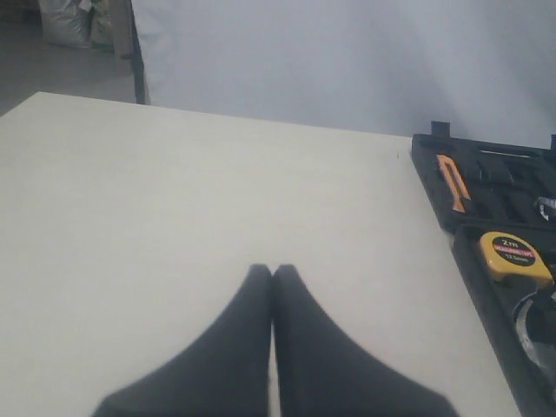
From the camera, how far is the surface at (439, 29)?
573 millimeters
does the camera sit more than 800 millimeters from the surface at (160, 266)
no
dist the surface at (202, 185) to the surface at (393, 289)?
233 millimeters
